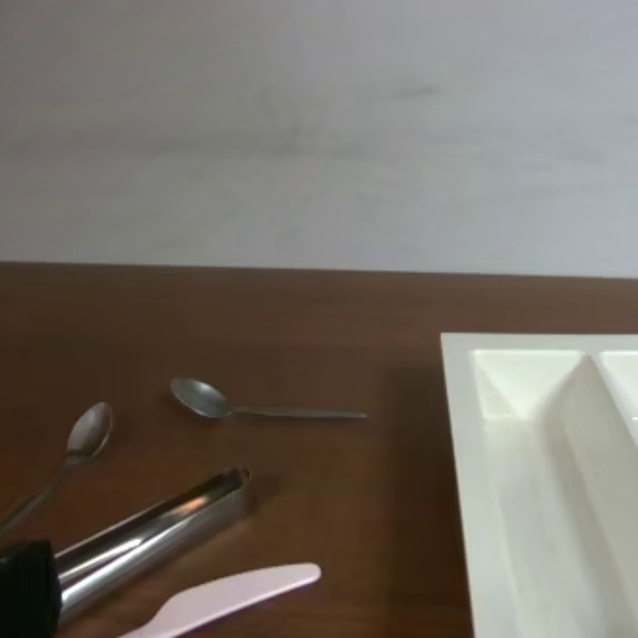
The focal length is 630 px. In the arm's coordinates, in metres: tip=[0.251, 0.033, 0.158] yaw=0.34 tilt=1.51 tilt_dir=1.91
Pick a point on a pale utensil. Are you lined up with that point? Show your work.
Pale utensil: pixel (232, 592)
Spot straight below the gripper: below the image
Gap right in the image ≈ -0.062 m
Gap up in the image ≈ 0.134 m
Image right, in the arm's axes = (cos(yaw), sin(yaw)) = (cos(0.34), sin(0.34)) = (0.943, 0.333)
Image up, in the arm's axes = (-sin(yaw), cos(yaw)) = (-0.333, 0.943)
Move = gap right × image right + gap up × image up = -0.062 × (0.943, 0.333) + 0.134 × (-0.333, 0.943) = (-0.103, 0.106) m
New position = tip + move = (0.251, 0.033) + (-0.103, 0.106) = (0.148, 0.139) m
Distance to move = √((-0.103)² + 0.106²) = 0.148 m
Lined up (within 0.02 m)? 0.148 ≥ 0.02, so no
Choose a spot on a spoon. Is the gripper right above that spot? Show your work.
Spoon: pixel (194, 393)
Spot straight below the gripper: below the image
Gap right in the image ≈ -0.112 m
Gap up in the image ≈ 0.286 m
Image right, in the arm's axes = (cos(yaw), sin(yaw)) = (cos(0.34), sin(0.34)) = (0.943, 0.333)
Image up, in the arm's axes = (-sin(yaw), cos(yaw)) = (-0.333, 0.943)
Move = gap right × image right + gap up × image up = -0.112 × (0.943, 0.333) + 0.286 × (-0.333, 0.943) = (-0.201, 0.232) m
New position = tip + move = (0.251, 0.033) + (-0.201, 0.232) = (0.050, 0.265) m
Distance to move = √((-0.201)² + 0.232²) = 0.307 m
Lined up (within 0.02 m)? 0.307 ≥ 0.02, so no
